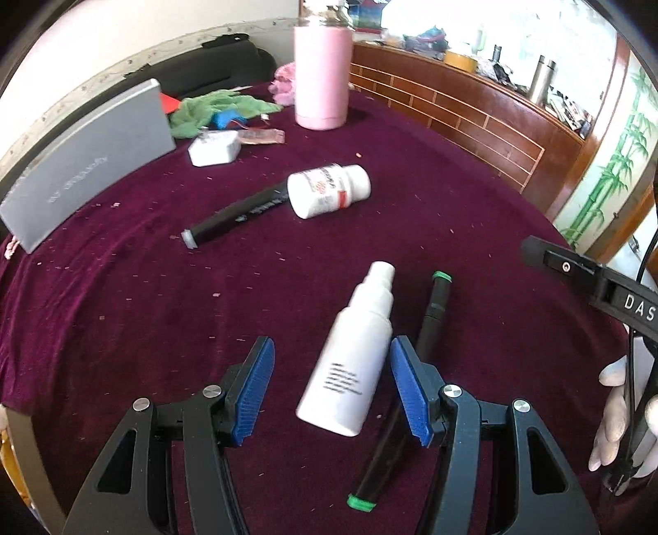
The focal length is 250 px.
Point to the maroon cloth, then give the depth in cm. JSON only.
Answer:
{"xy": [123, 312], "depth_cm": 13.4}

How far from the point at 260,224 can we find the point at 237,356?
0.327 feet

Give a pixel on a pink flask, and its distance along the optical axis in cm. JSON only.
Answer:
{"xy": [323, 78], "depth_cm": 21.7}

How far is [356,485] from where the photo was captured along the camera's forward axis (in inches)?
3.37

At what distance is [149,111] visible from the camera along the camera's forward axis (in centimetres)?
18.6

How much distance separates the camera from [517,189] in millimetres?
611

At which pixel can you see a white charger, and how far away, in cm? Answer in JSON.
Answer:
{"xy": [214, 148], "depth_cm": 21.2}

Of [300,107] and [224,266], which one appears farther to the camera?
[300,107]

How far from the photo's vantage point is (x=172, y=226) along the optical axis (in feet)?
0.59

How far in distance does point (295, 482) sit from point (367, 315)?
0.09m

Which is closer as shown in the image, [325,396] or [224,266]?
[325,396]

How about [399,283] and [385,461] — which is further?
[399,283]

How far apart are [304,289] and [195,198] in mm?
141

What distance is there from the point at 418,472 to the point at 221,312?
0.14m

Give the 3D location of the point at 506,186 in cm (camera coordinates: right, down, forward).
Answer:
(21.5, -11.2, 23.7)

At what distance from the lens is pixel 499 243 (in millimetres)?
187

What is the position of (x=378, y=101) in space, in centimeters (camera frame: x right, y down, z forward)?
(8.0, -29.4, 33.8)

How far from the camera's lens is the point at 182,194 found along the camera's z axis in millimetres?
201

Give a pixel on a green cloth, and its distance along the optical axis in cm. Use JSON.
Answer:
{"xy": [214, 109], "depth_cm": 27.8}

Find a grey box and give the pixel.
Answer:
(90,161)

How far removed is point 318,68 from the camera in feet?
0.67

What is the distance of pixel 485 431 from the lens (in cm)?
6.0

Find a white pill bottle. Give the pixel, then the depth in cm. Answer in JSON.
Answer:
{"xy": [329, 189], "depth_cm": 16.7}
